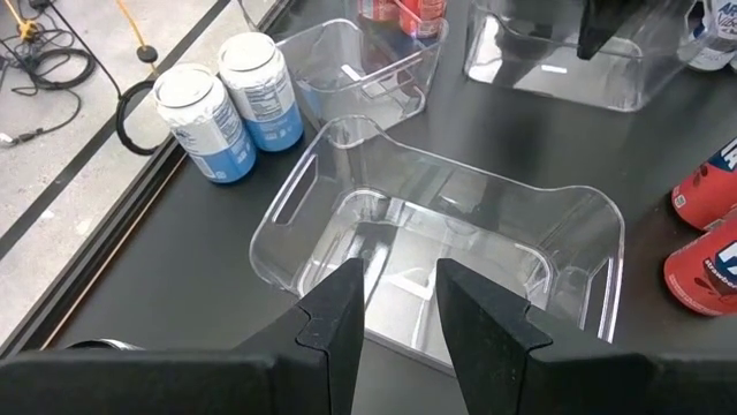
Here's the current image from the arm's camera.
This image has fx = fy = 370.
[request] If the light blue can seen at column 255, row 74 is tapped gently on its right side as the camera sees it, so it shifts a bit, are the red can seen at column 705, row 196 and the light blue can seen at column 255, row 74 closer together or further apart afterwards?
[reply] further apart
[request] On which side should I place a label so it sits over the red can seen at column 705, row 196, left or right?
[reply] right
